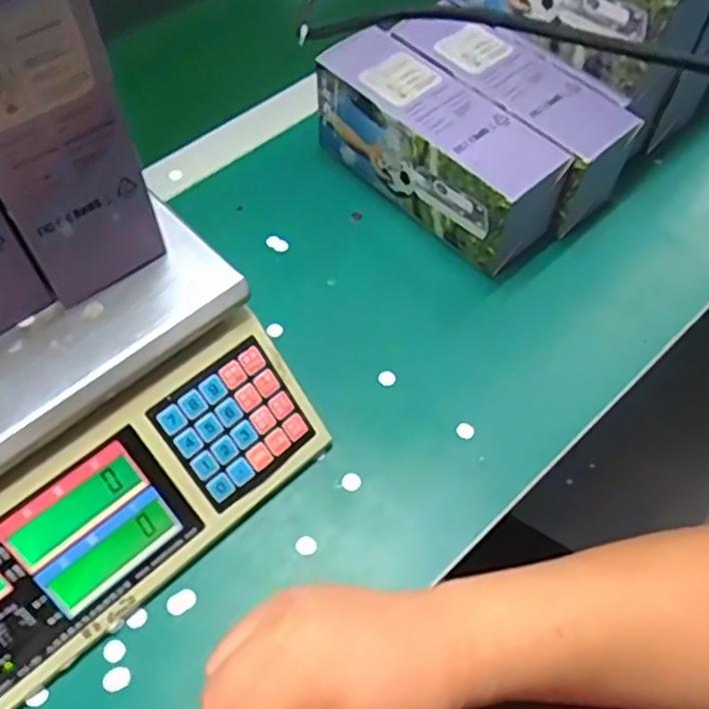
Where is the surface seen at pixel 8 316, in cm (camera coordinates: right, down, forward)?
(-18.2, -2.0, 36.9)

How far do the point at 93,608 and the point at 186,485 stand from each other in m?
0.079

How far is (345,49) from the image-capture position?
0.510m

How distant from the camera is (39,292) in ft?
1.224

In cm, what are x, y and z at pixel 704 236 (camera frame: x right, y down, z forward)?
(39.1, -13.2, 78.2)

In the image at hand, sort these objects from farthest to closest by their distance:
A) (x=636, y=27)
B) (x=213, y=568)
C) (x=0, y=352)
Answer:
(x=636, y=27) > (x=213, y=568) > (x=0, y=352)

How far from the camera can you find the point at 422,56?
1.737 ft

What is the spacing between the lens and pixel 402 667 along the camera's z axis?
0.321m

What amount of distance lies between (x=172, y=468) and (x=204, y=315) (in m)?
0.087

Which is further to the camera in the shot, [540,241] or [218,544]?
[540,241]

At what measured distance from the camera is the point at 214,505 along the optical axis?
401 millimetres

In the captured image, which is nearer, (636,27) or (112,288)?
(112,288)

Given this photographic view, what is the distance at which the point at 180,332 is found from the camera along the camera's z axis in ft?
1.239

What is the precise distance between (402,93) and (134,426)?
301 mm

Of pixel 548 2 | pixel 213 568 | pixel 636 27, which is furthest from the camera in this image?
pixel 548 2

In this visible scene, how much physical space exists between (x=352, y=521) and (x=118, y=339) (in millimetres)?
173

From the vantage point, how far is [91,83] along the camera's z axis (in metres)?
0.297

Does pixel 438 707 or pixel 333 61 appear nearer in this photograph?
pixel 438 707

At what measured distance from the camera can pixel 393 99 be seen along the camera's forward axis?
499 mm

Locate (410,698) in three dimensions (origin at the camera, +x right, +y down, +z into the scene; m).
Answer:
(0.025, 0.154, 0.313)

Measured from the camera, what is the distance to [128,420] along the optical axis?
1.234ft

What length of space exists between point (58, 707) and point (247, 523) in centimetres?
13.3

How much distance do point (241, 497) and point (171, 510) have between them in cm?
4.1
